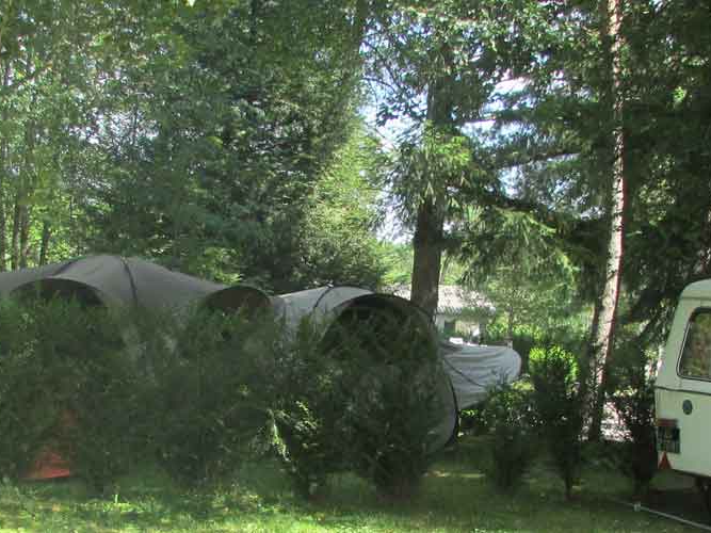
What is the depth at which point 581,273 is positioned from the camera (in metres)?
15.8

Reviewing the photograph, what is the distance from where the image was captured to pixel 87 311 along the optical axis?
8.85 m

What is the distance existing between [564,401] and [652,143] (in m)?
3.61

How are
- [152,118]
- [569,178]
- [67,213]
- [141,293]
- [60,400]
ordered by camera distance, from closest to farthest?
[60,400] < [141,293] < [569,178] < [152,118] < [67,213]

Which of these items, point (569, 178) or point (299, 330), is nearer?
point (299, 330)

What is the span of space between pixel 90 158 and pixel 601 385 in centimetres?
1333

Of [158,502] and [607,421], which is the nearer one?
[158,502]

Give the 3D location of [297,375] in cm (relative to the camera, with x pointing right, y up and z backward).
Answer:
(-41, -78, -890)

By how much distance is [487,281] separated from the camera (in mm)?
18444

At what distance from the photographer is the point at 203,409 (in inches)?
339

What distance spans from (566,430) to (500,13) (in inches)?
253

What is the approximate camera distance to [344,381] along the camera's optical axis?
8.90 m

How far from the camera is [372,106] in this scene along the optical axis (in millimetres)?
19762

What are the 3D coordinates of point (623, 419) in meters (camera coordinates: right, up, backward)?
(2.15, -1.23, -10.11)

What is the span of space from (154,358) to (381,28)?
7744mm

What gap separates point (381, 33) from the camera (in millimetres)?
15575

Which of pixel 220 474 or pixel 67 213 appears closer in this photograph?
pixel 220 474

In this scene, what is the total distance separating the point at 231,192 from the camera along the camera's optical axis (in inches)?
826

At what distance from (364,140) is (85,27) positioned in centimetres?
1238

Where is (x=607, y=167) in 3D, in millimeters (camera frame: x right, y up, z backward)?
(2600, 1022, -13021)

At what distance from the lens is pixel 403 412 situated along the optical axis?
896cm

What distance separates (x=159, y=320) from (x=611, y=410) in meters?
3.83

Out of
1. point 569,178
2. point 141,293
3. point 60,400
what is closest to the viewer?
point 60,400
